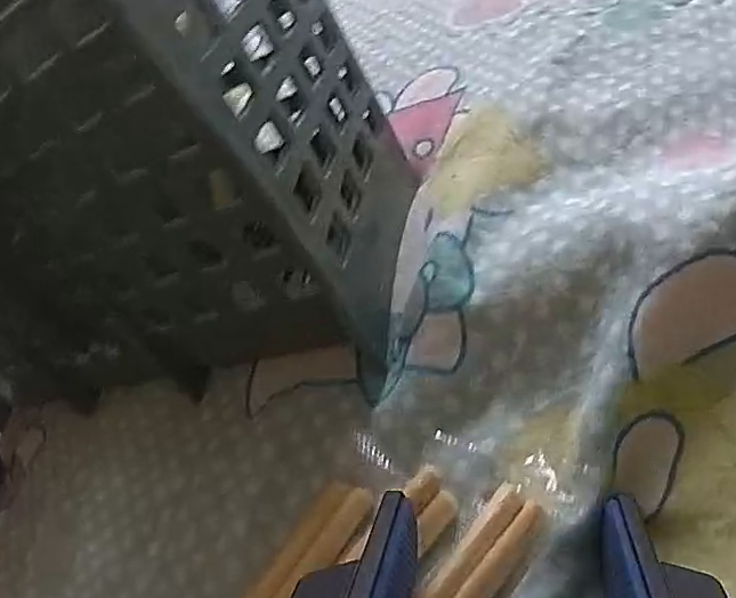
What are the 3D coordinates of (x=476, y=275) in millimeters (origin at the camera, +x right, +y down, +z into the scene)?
(24, -5, 153)

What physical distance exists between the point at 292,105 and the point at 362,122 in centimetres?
3.1

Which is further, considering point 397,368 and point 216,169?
point 397,368

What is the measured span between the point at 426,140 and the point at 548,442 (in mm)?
107

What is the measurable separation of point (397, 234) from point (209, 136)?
73 mm

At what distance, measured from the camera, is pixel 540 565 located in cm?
11.1

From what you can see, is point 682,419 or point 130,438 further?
point 130,438

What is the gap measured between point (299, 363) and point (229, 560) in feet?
0.168

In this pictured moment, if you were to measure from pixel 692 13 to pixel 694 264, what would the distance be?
108 mm

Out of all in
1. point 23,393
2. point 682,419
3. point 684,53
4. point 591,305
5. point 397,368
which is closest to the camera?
point 682,419

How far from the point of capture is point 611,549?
0.328 ft

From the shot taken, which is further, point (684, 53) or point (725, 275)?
point (684, 53)

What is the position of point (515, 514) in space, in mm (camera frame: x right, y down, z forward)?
(26, 39, 120)

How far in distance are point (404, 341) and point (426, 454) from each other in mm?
29

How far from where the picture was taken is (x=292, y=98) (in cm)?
14.8

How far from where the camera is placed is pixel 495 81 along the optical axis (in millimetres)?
205

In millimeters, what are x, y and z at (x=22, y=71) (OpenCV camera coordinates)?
(-64, -41, 112)

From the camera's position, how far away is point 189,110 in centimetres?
11.4

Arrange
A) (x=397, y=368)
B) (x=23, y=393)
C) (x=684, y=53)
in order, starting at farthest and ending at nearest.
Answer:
(x=23, y=393), (x=684, y=53), (x=397, y=368)

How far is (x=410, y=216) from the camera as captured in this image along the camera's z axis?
0.604 feet

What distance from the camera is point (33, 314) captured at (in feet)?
0.595

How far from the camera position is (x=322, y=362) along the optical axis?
6.63 inches

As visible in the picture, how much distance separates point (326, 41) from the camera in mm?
165
